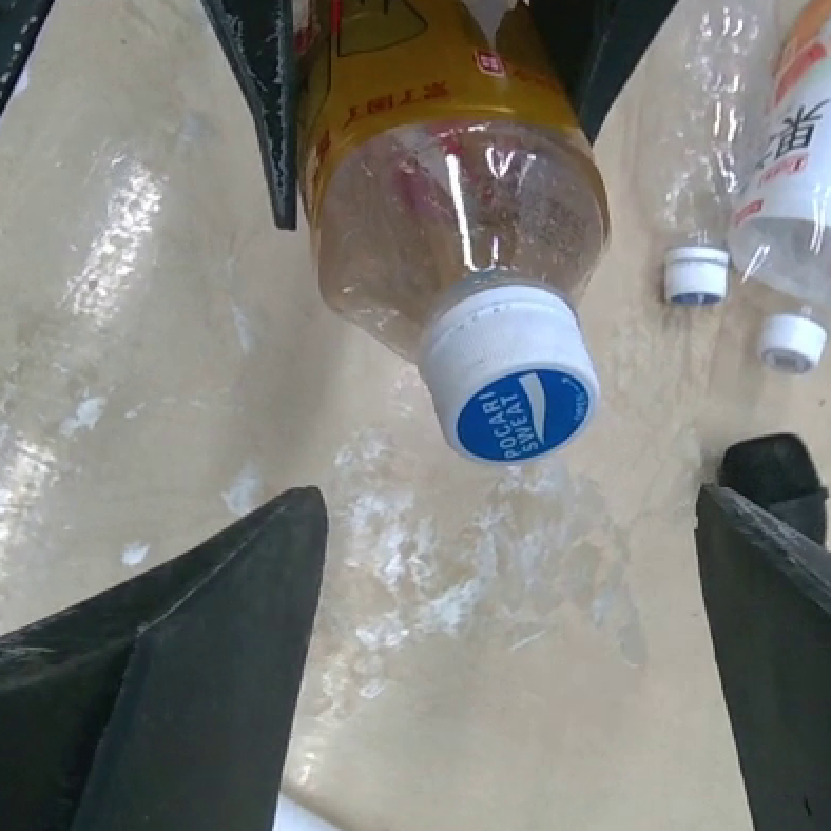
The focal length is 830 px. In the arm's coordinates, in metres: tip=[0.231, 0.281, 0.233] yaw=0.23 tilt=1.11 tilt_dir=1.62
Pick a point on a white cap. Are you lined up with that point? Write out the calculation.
White cap: at (507, 368)
Going straight down, the gripper lands at: (333, 547)
Error right in the image ~ -0.005 m, after correcting for the viewing angle (in raw pixels, the point is right of the landing spot)
Error up in the image ~ 0.022 m
Image right, in the arm's axes = (cos(yaw), sin(yaw)) = (cos(0.23), sin(0.23)) = (0.974, 0.228)
Image up, in the arm's axes = (-sin(yaw), cos(yaw)) = (-0.228, 0.974)
Move = error right * image right + error up * image up = -0.005 * (0.974, 0.228) + 0.022 * (-0.228, 0.974) = (-0.010, 0.020) m
Goal = tip + move = (0.231, 0.281) + (-0.010, 0.020) = (0.221, 0.301) m
Length of the move = sqrt((-0.010)**2 + 0.020**2) = 0.022 m
Lined up (within 0.02 m)? 0.022 >= 0.02, so no
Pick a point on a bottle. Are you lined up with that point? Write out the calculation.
Bottle: at (825, 230)
Going straight down, the gripper lands at: (333, 547)
Error right in the image ~ 0.209 m
Error up in the image ~ 0.145 m
Image right, in the arm's axes = (cos(yaw), sin(yaw)) = (cos(0.23), sin(0.23)) = (0.974, 0.228)
Image up, in the arm's axes = (-sin(yaw), cos(yaw)) = (-0.228, 0.974)
Move = error right * image right + error up * image up = 0.209 * (0.974, 0.228) + 0.145 * (-0.228, 0.974) = (0.171, 0.189) m
Goal = tip + move = (0.231, 0.281) + (0.171, 0.189) = (0.402, 0.470) m
Length of the move = sqrt(0.171**2 + 0.189**2) = 0.255 m
Lined up (within 0.02 m)? 0.255 >= 0.02, so no
